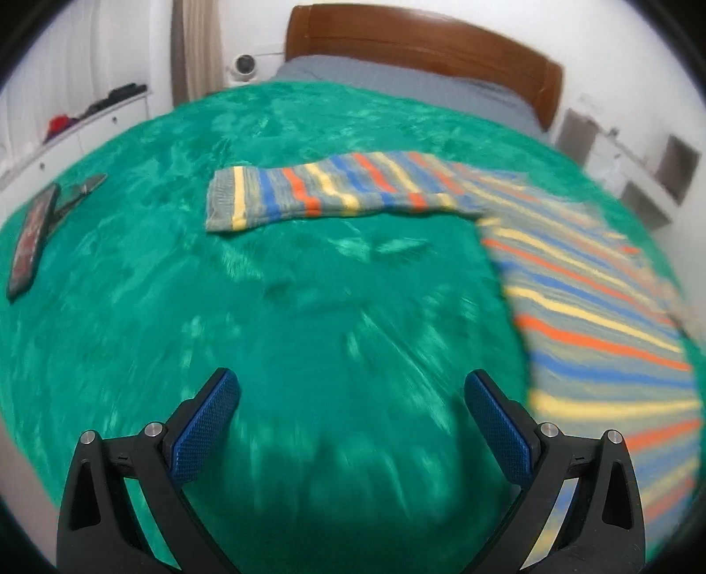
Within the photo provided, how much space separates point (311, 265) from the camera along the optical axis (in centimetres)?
16.6

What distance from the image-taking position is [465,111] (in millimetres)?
924

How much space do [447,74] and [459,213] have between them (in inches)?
63.59

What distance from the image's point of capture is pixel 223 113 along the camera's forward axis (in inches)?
16.15

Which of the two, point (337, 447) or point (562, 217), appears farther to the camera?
point (562, 217)

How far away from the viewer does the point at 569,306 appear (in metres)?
0.163

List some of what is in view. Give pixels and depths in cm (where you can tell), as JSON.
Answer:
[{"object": "dark phone", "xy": [33, 240]}, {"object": "green fuzzy blanket", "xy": [309, 309], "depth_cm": 14.5}, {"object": "brown headboard", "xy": [423, 48]}]

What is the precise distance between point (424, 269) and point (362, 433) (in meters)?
0.109

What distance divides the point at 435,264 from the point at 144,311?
0.189 meters

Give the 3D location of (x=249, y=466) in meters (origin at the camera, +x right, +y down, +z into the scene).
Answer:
(-0.042, 0.072, 0.090)

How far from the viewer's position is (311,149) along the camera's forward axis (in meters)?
0.296

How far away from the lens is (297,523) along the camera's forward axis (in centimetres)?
7.7

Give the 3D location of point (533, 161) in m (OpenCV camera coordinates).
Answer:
(0.433, -0.307, 0.484)

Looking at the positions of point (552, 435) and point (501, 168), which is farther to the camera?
point (501, 168)

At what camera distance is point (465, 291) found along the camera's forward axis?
0.162m

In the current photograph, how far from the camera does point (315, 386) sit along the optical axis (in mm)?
118

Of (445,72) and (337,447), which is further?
(445,72)

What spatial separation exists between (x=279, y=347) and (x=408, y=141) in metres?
0.376
